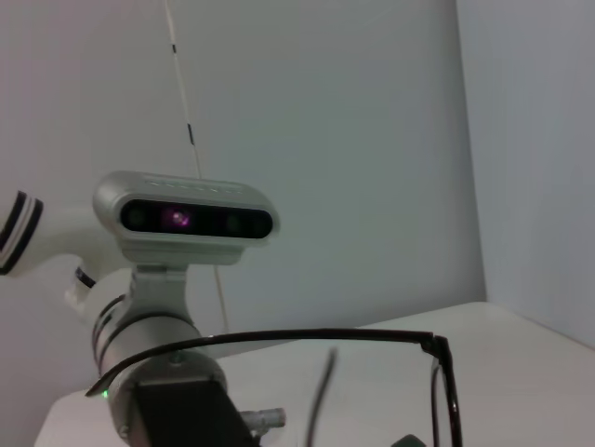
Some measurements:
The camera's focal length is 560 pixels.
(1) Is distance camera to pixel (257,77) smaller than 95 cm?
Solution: Yes.
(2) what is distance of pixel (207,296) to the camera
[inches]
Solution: Around 28.0 in.
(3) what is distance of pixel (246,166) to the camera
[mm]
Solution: Depth: 716 mm.
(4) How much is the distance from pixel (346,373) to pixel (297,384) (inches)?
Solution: Approximately 2.3 in.
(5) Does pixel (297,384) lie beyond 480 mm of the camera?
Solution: Yes.
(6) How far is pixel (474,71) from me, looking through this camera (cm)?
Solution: Roughly 76.0 cm.
